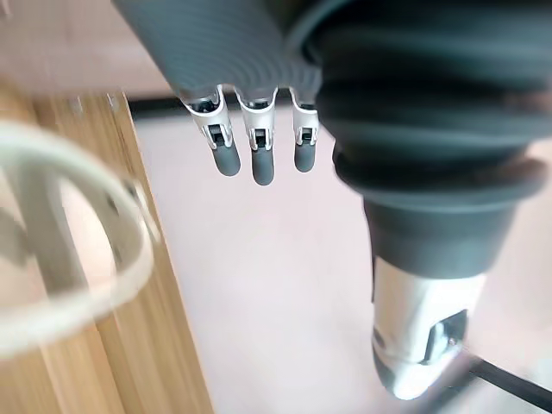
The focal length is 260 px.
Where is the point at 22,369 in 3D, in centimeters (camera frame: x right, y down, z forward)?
(-12.7, 7.6, 12.4)

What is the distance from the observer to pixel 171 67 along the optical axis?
7.7 cm

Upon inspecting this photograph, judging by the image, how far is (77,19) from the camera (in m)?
0.198

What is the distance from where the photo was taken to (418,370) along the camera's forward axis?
6.7cm

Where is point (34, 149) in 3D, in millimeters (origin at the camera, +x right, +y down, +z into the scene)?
(-159, -41, 165)

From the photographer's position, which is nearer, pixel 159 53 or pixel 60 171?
pixel 159 53

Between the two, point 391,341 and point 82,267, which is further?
point 82,267

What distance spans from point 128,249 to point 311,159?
5.94 inches

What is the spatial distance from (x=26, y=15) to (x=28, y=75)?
1.74 inches

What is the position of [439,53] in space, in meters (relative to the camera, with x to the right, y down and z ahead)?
(0.024, -0.025, 0.040)

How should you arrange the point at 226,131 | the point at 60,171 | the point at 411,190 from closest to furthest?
the point at 411,190
the point at 226,131
the point at 60,171

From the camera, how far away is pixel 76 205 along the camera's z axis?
0.184 m

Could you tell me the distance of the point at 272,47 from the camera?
6.7 centimetres

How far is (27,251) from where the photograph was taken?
0.506 ft

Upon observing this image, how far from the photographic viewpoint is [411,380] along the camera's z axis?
72mm

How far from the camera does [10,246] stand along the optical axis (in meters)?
0.143

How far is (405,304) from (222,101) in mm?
109

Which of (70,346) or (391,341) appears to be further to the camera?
(70,346)

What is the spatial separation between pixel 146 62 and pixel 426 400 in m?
0.725

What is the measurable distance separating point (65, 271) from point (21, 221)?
4.3 centimetres

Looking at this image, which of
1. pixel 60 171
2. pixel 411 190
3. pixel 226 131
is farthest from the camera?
pixel 60 171

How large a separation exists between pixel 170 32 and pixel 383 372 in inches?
4.51

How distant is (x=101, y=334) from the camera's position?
23.0 cm
